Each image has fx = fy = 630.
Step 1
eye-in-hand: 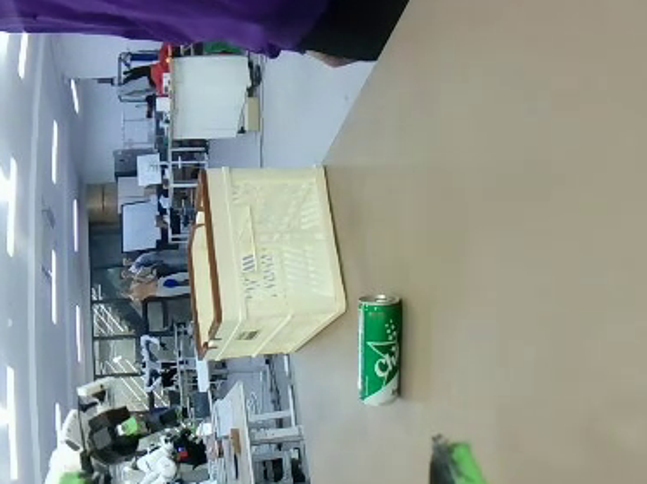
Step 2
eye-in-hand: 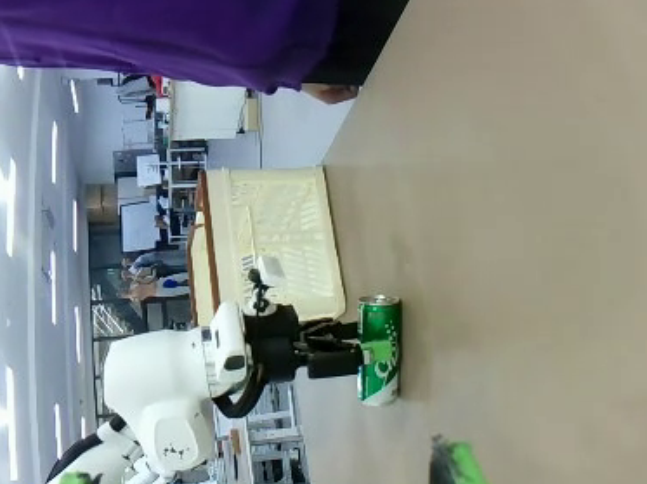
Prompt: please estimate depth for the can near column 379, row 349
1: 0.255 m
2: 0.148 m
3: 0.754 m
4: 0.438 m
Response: 3

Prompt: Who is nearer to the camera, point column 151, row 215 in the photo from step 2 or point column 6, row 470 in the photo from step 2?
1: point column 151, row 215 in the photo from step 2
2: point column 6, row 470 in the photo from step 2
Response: 2

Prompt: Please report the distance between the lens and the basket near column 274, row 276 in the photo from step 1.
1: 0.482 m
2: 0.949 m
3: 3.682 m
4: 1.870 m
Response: 2

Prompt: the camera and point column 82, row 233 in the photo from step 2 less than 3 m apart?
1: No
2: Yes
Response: 1

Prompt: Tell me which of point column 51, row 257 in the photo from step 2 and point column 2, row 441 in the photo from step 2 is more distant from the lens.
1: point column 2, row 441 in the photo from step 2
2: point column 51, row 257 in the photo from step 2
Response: 2

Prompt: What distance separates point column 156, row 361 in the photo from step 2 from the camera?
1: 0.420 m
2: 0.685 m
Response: 2

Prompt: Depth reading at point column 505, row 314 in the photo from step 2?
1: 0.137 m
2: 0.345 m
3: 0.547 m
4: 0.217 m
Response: 3

